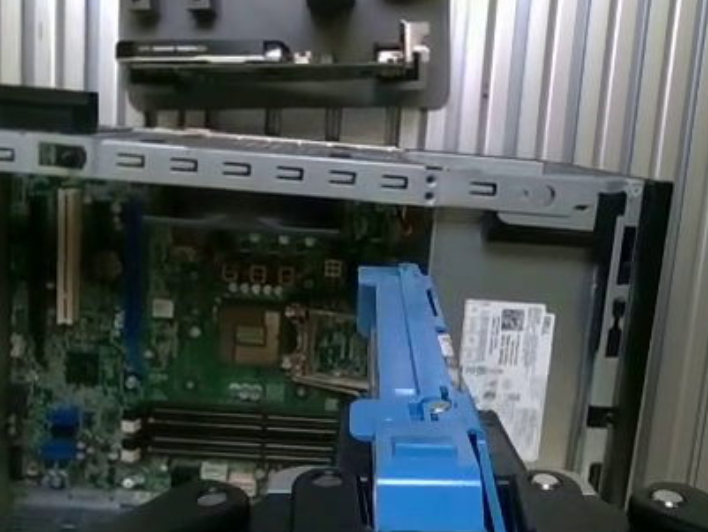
* **depth to the surface at [0, 138] (inches):** 11.3
* **depth at the surface at [315, 9] (inches):** 17.1
* **the surface at [64, 317] depth estimate (inches):** 17.6
* **camera proximity the surface at [191, 248] vs the surface at [449, 416]:** surface at [449, 416]
* **the surface at [398, 338] to the surface at [64, 317] dist (inches):** 12.5
* **the surface at [497, 520] depth (inches):** 4.7
* **the surface at [497, 520] to the surface at [191, 248] dist (inches):** 14.3
* **d(the surface at [0, 138], the surface at [315, 9]) (inches):** 8.6
